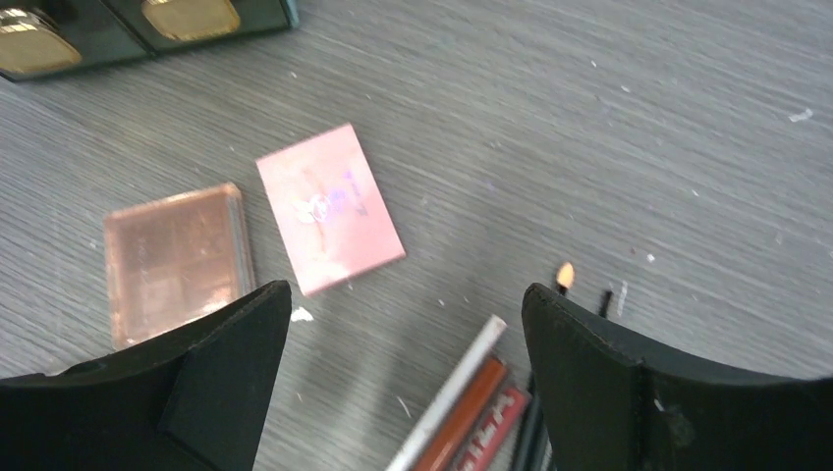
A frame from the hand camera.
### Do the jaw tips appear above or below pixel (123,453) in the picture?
In the picture, the jaw tips are above pixel (123,453).

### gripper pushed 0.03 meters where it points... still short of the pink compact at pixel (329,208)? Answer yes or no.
yes

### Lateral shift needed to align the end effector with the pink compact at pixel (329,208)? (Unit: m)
The off-center distance of the pink compact at pixel (329,208) from the gripper centerline is 0.036 meters left.

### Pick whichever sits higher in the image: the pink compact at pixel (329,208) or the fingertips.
The pink compact at pixel (329,208) is higher in the image.

